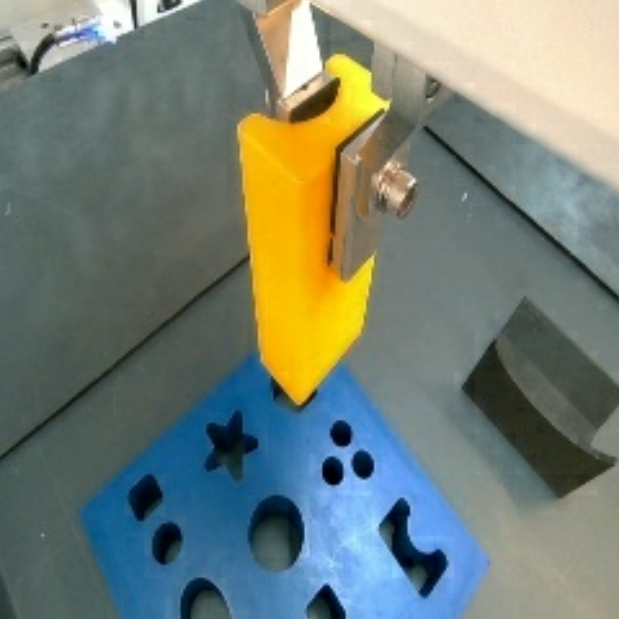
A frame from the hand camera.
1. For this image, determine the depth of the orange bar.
About 129 mm.
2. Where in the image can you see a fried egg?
No fried egg in view.
